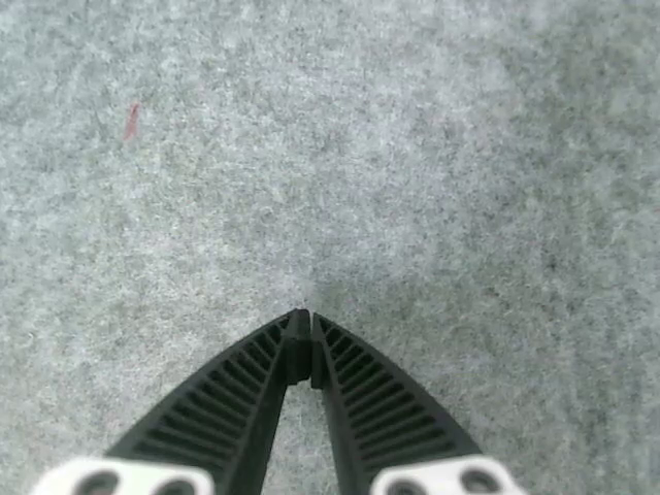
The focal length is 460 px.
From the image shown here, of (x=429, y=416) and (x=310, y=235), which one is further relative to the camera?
(x=310, y=235)

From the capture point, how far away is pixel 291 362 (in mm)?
116

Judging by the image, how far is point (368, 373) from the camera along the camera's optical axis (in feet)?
0.342

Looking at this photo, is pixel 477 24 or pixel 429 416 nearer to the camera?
pixel 429 416

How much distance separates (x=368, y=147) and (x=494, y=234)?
0.152 feet

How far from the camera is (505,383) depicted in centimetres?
13.3

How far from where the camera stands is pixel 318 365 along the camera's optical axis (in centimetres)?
11.6

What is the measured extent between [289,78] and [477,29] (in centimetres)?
6.2

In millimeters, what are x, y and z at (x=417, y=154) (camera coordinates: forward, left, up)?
(143, -24, 29)

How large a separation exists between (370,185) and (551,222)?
55 millimetres

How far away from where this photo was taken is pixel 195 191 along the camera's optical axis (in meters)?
0.145

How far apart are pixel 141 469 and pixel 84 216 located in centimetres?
10.0

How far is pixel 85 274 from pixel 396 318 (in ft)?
0.316

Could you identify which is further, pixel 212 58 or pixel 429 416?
pixel 212 58

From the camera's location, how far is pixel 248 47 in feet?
0.492

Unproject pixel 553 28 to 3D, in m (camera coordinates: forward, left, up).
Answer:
(0.147, -0.067, 0.069)

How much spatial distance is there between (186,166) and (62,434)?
0.089 m

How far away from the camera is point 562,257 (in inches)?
5.44

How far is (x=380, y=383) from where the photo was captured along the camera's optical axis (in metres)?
0.102

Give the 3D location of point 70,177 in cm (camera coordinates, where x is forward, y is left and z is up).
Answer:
(14.8, 8.5, 2.2)

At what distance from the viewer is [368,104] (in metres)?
0.146
